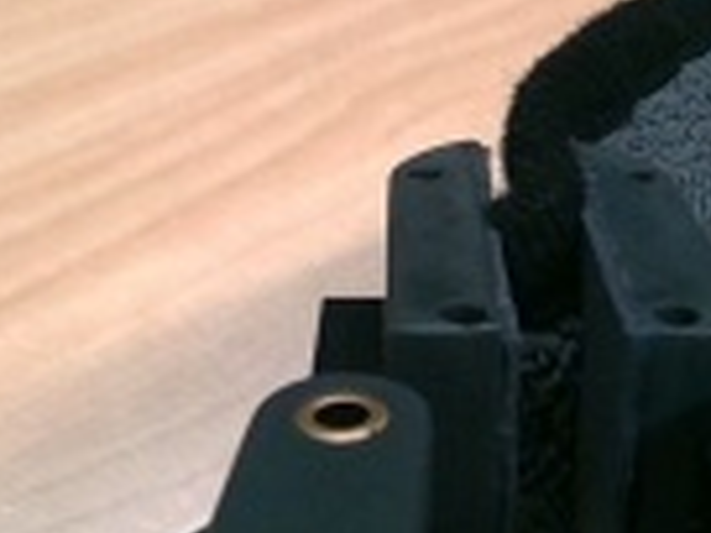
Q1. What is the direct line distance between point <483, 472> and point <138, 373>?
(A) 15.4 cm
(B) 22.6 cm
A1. (A)

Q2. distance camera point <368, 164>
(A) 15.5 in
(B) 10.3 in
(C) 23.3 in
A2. (B)

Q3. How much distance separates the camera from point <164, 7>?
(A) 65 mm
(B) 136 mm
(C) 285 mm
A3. (C)

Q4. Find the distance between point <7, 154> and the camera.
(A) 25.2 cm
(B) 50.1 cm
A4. (A)

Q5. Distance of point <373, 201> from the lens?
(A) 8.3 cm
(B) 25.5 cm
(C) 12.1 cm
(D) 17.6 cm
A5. (B)

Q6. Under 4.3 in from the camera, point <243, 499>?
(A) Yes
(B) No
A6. (A)

